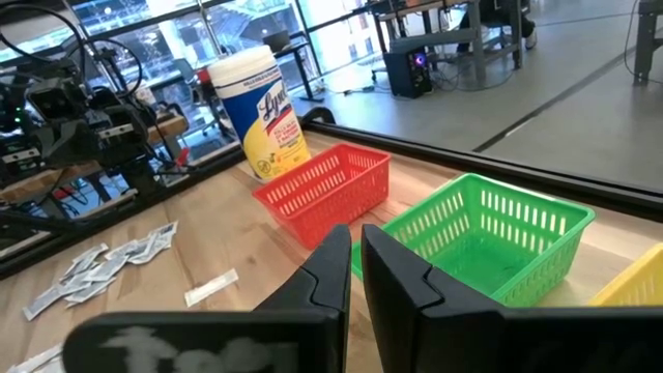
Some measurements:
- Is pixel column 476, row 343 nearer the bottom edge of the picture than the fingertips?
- Yes.
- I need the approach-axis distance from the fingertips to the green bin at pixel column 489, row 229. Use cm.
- Close to 18.1 cm.
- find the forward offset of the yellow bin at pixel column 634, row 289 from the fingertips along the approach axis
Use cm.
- 5.9 cm more.
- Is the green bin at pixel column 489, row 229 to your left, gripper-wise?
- No
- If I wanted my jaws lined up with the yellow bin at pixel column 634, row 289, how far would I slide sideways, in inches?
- Should be 6.2 in right.
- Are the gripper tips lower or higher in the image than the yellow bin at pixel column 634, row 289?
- The gripper tips are higher in the image.
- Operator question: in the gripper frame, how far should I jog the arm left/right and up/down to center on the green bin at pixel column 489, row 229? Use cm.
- It's 13.5 cm right and 9.0 cm down.
